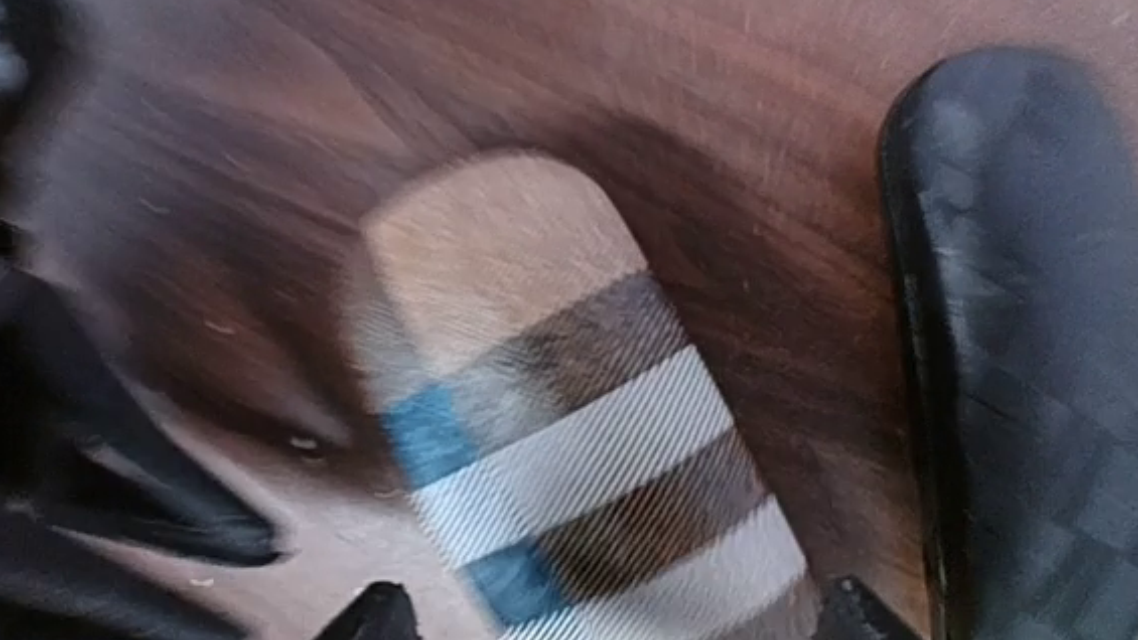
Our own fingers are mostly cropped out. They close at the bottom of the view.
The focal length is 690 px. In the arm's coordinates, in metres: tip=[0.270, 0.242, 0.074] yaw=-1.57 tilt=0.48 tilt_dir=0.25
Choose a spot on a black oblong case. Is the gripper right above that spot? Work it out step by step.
Black oblong case: at (1028, 296)
Going straight down, the gripper lands at: (627, 568)
Error right in the image ≈ 0.076 m
Error up in the image ≈ 0.046 m
Image right, in the arm's axes = (cos(yaw), sin(yaw)) = (cos(-1.57), sin(-1.57)) = (0.001, -1.000)
Image up, in the arm's axes = (-sin(yaw), cos(yaw)) = (1.000, 0.001)
Move = error right · image right + error up · image up = 0.076 · (0.001, -1.000) + 0.046 · (1.000, 0.001) = (0.046, -0.076) m
Target = tip + move = (0.270, 0.242) + (0.046, -0.076) = (0.316, 0.166) m
Length of the move = √(0.046² + (-0.076)²) = 0.089 m
Lined up (within 0.02 m)? 0.089 ≥ 0.02, so no
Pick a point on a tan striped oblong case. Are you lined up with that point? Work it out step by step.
Tan striped oblong case: at (585, 484)
Going straight down, the gripper lands at: (627, 568)
Error right in the image ≈ -0.007 m
Error up in the image ≈ 0.016 m
Image right, in the arm's axes = (cos(yaw), sin(yaw)) = (cos(-1.57), sin(-1.57)) = (0.001, -1.000)
Image up, in the arm's axes = (-sin(yaw), cos(yaw)) = (1.000, 0.001)
Move = error right · image right + error up · image up = -0.007 · (0.001, -1.000) + 0.016 · (1.000, 0.001) = (0.016, 0.007) m
Target = tip + move = (0.270, 0.242) + (0.016, 0.007) = (0.286, 0.249) m
Length of the move = √(0.016² + 0.007²) = 0.017 m
Lined up (within 0.02 m)? 0.017 < 0.02, so yes
